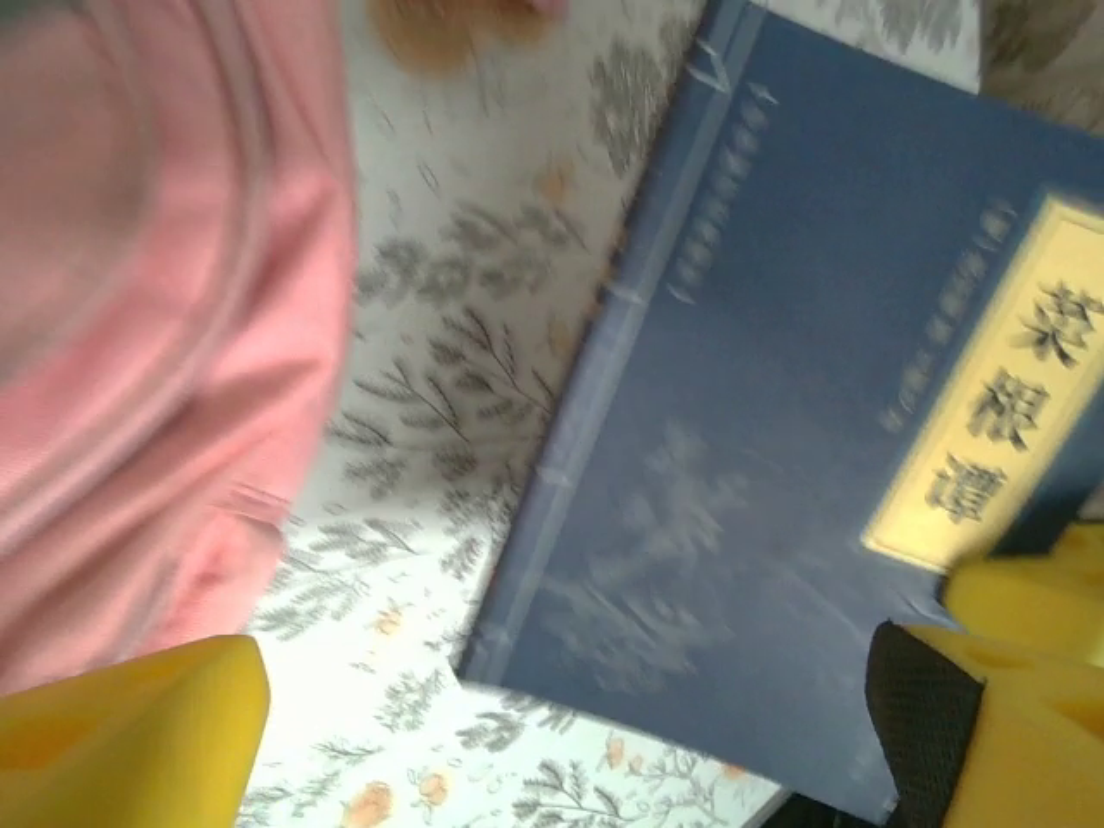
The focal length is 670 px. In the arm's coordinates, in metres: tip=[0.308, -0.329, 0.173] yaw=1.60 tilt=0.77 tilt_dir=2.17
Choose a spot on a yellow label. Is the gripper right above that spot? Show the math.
Yellow label: pixel (1028, 371)
Spot straight below the gripper: (260, 499)
Gap right in the image ≈ 0.126 m
Gap up in the image ≈ 0.038 m
Image right, in the arm's axes = (cos(yaw), sin(yaw)) = (cos(1.60), sin(1.60)) = (-0.029, 1.000)
Image up, in the arm's axes = (-sin(yaw), cos(yaw)) = (-1.000, -0.029)
Move = gap right * image right + gap up * image up = 0.126 * (-0.029, 1.000) + 0.038 * (-1.000, -0.029) = (-0.042, 0.125) m
New position = tip + move = (0.308, -0.329) + (-0.042, 0.125) = (0.266, -0.204) m
Length of the move = sqrt((-0.042)^2 + 0.125^2) = 0.132 m
Lined up (within 0.02 m)? 0.132 >= 0.02, so no
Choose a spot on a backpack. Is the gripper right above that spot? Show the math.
Backpack: pixel (178, 233)
Spot straight below the gripper: (260, 499)
Gap right in the image ≈ -0.031 m
Gap up in the image ≈ 0.071 m
Image right, in the arm's axes = (cos(yaw), sin(yaw)) = (cos(1.60), sin(1.60)) = (-0.029, 1.000)
Image up, in the arm's axes = (-sin(yaw), cos(yaw)) = (-1.000, -0.029)
Move = gap right * image right + gap up * image up = -0.031 * (-0.029, 1.000) + 0.071 * (-1.000, -0.029) = (-0.070, -0.033) m
New position = tip + move = (0.308, -0.329) + (-0.070, -0.033) = (0.238, -0.362) m
Length of the move = sqrt((-0.070)^2 + (-0.033)^2) = 0.077 m
Lined up (within 0.02 m)? 0.077 >= 0.02, so no
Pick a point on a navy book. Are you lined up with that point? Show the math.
Navy book: pixel (834, 387)
Spot straight below the gripper: (260, 499)
Gap right in the image ≈ 0.095 m
Gap up in the image ≈ 0.035 m
Image right, in the arm's axes = (cos(yaw), sin(yaw)) = (cos(1.60), sin(1.60)) = (-0.029, 1.000)
Image up, in the arm's axes = (-sin(yaw), cos(yaw)) = (-1.000, -0.029)
Move = gap right * image right + gap up * image up = 0.095 * (-0.029, 1.000) + 0.035 * (-1.000, -0.029) = (-0.038, 0.094) m
New position = tip + move = (0.308, -0.329) + (-0.038, 0.094) = (0.270, -0.235) m
Length of the move = sqrt((-0.038)^2 + 0.094^2) = 0.101 m
Lined up (within 0.02 m)? 0.101 >= 0.02, so no
